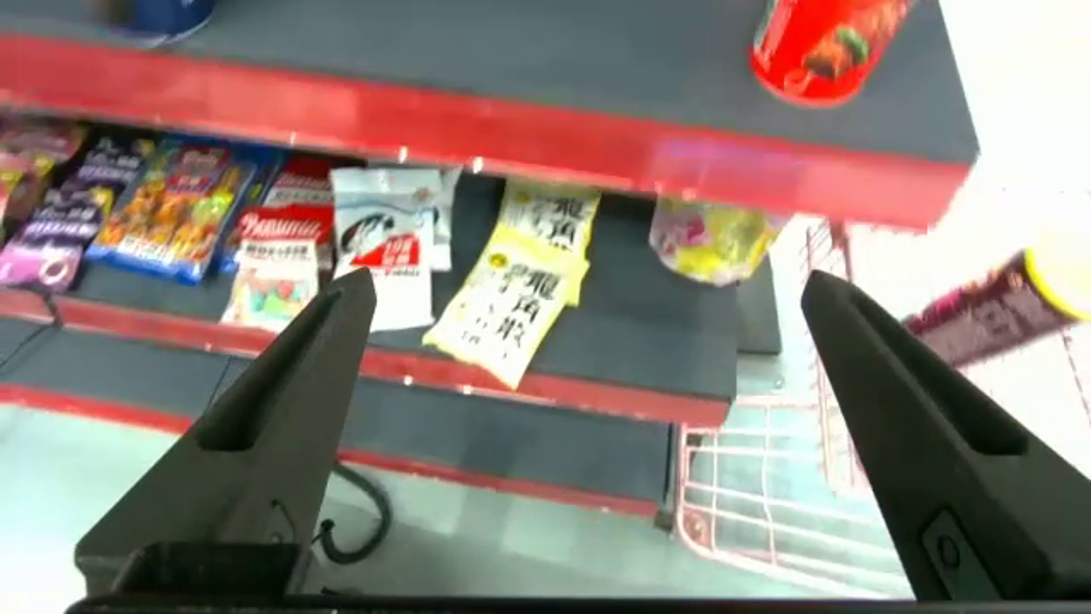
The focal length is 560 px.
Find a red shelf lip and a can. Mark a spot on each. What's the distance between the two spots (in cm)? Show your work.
Red shelf lip: pixel (300, 110), depth ≈ 33.1 cm
Can: pixel (824, 40), depth ≈ 27.9 cm
Difference across the image ≈ 28.4 cm
Depth difference = 33.1 - 27.9 = 5.2 cm
Straight-line distance = sqrt(difference across the image^2 + depth difference^2) = sqrt(28.4^2 + 5.2^2) = 28.9 cm
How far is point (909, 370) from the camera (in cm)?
8.8
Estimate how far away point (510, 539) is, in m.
1.060
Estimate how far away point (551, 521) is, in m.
1.078
